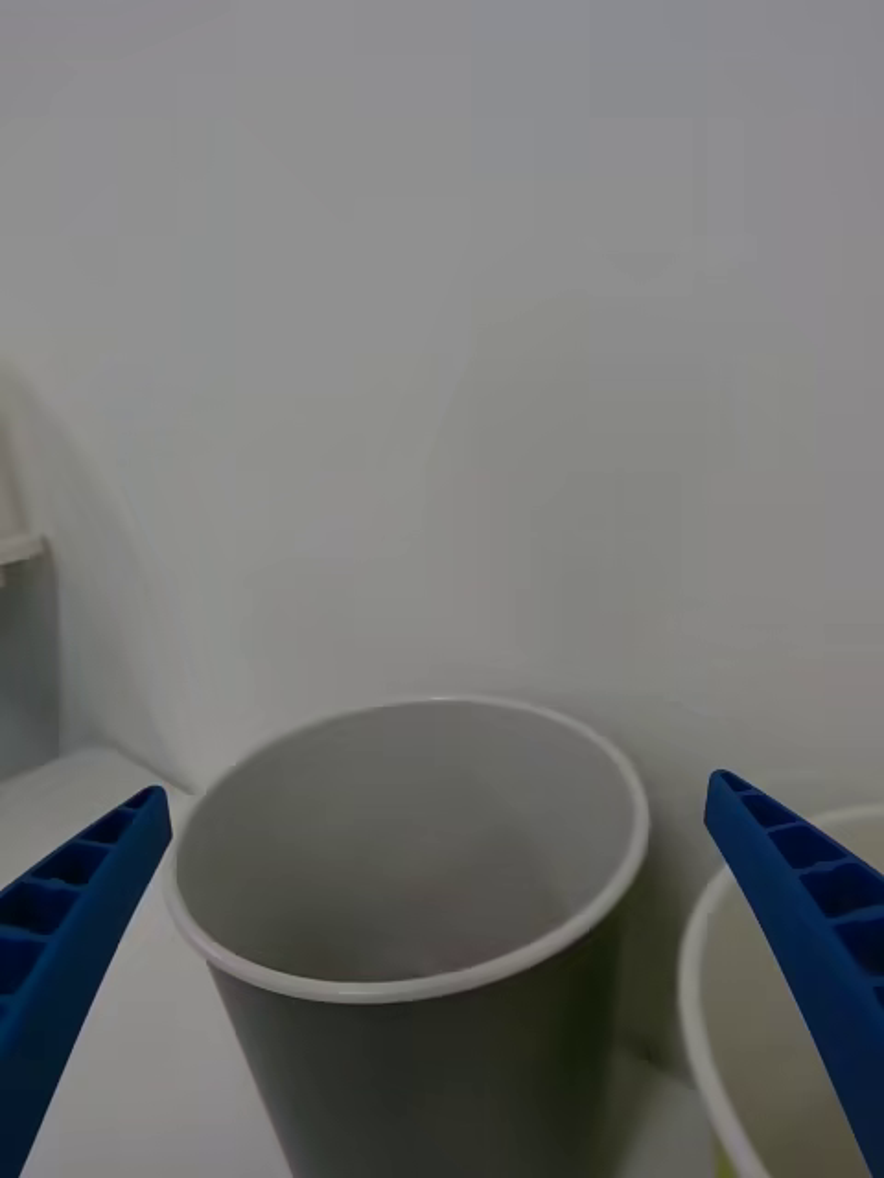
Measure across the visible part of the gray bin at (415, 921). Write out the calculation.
Physical span ≈ 15.6 cm
Edges: (188, 938), (619, 938)
Span in pixels = 619 - 188 = 431 px
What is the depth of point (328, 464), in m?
0.463
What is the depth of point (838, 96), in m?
0.254
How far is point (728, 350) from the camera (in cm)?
29.8
